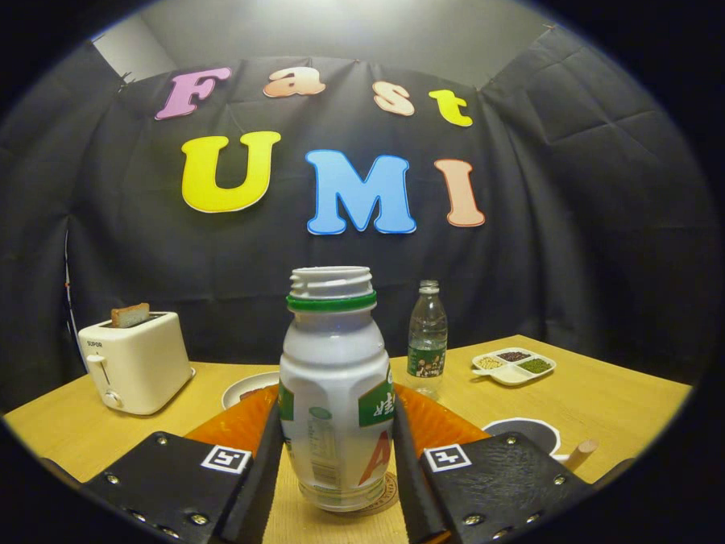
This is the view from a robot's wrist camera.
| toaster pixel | (134, 362) |
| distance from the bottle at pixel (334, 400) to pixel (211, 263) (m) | 0.638 |
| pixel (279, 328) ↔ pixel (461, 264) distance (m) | 0.590 |
